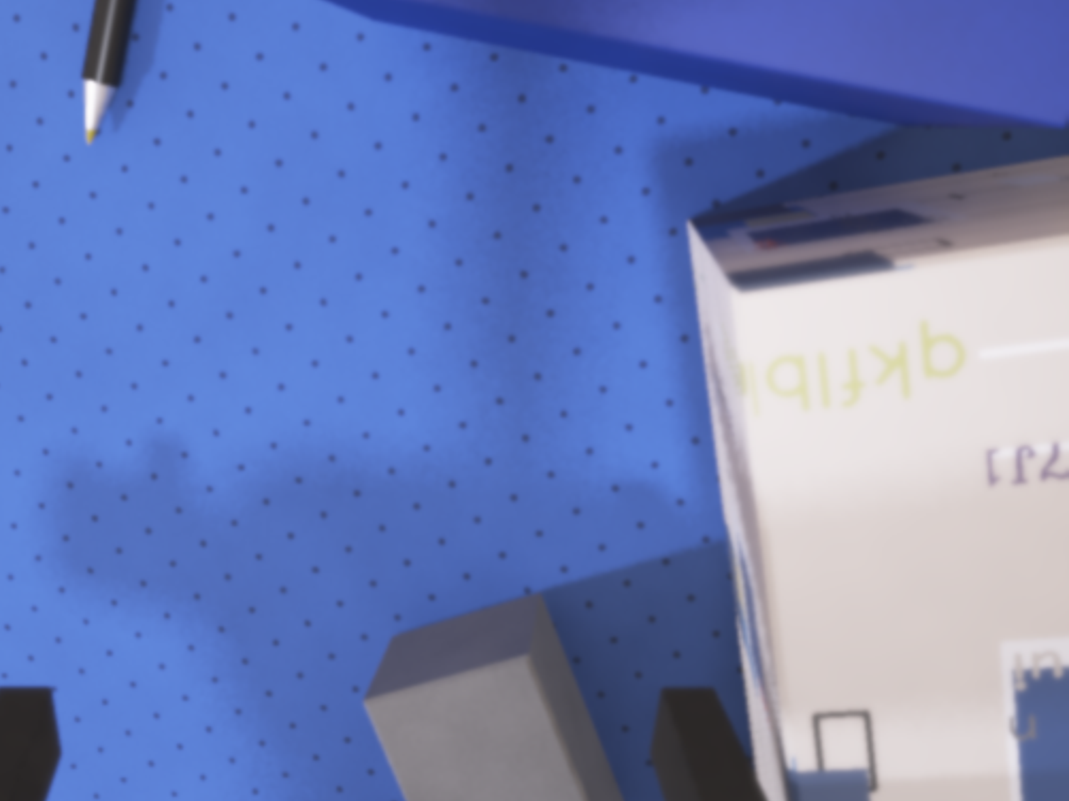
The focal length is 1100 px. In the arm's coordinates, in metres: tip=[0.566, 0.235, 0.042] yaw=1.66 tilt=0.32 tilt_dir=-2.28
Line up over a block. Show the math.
Block: pixel (501, 763)
Where the gripper would land: (449, 517)
Gap right in the picture ≈ 0.014 m
Gap up in the picture ≈ -0.034 m
Picture right, in the arm's axes = (cos(yaw), sin(yaw)) = (cos(1.66), sin(1.66)) = (-0.089, 0.996)
Picture up, in the arm's axes = (-sin(yaw), cos(yaw)) = (-0.996, -0.089)
Move = gap right · picture right + gap up · picture up = 0.014 · (-0.089, 0.996) + (-0.034) · (-0.996, -0.089) = (0.033, 0.017) m
Goal = tip + move = (0.566, 0.235) + (0.033, 0.017) = (0.599, 0.252) m
Length of the move = √(0.033² + 0.017²) = 0.037 m
Lined up before the move (within 0.02 m)? 0.037 ≥ 0.02, so no
